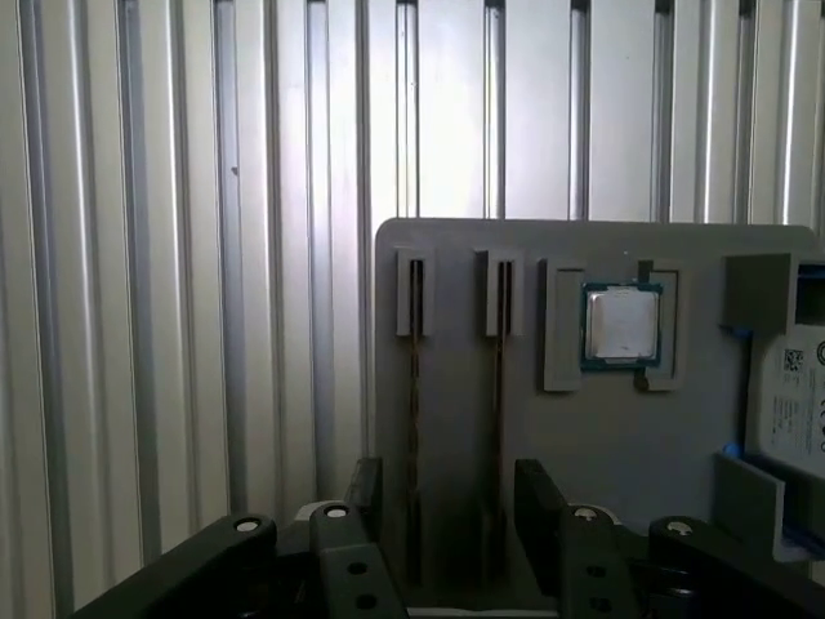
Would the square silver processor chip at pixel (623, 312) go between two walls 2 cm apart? no
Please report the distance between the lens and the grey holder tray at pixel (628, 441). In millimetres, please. about 234 mm
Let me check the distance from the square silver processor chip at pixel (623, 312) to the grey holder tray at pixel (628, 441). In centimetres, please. about 6.2 cm
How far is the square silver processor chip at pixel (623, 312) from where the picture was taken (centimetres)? about 21.8 cm
